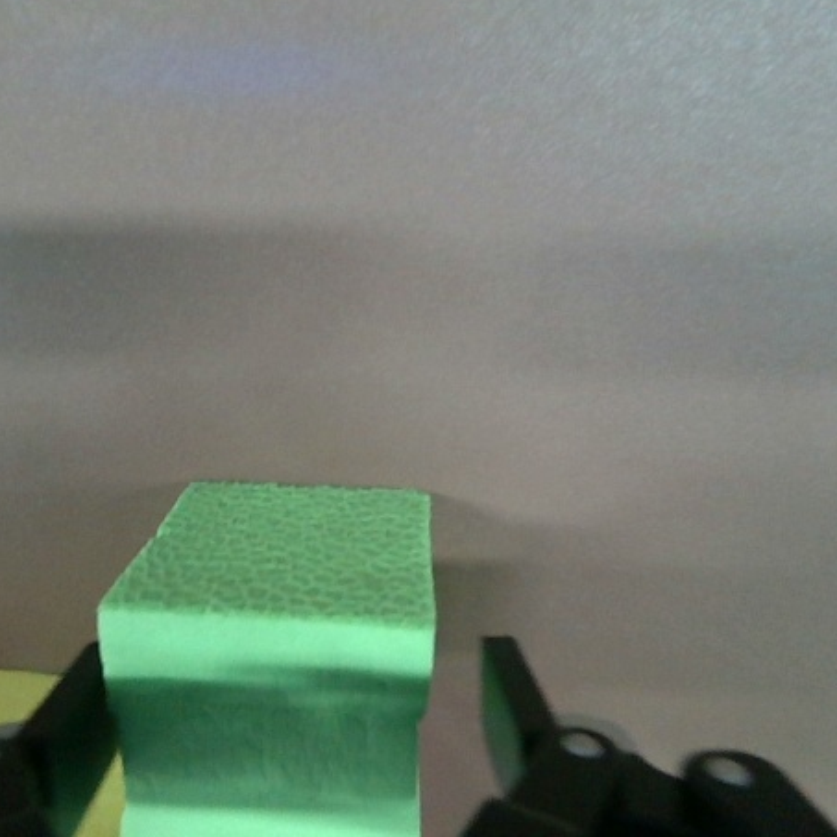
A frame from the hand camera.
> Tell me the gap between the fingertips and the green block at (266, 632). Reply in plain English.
47 millimetres, roughly.
